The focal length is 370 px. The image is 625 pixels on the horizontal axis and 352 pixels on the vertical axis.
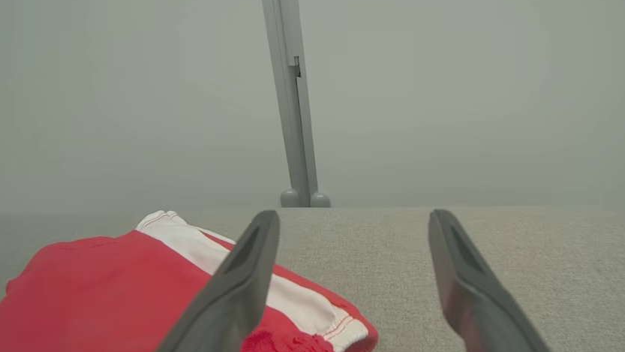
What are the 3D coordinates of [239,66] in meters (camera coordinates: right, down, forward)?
(-0.130, -0.197, 0.688)

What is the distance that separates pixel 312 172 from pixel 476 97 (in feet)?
1.092

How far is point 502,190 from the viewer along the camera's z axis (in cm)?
66.6

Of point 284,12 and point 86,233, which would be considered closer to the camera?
point 86,233

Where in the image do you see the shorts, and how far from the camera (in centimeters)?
[115,315], 24.9 centimeters

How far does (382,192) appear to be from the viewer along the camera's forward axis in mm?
723

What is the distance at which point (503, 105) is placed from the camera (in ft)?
1.981

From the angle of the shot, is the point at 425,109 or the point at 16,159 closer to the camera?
the point at 425,109

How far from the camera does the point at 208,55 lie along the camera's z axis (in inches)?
27.18

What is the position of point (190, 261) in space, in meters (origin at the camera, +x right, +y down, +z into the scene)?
(-0.101, 0.072, 0.317)

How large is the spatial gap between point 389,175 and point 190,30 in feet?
1.456

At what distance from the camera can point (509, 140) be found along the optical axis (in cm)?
62.7

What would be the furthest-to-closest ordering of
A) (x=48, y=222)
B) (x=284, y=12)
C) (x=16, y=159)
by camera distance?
(x=16, y=159) > (x=284, y=12) > (x=48, y=222)

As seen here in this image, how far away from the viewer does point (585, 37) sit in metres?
0.534

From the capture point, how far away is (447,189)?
690mm

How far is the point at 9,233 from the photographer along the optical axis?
0.464m

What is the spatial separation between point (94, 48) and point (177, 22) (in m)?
0.178

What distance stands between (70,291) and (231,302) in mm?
265
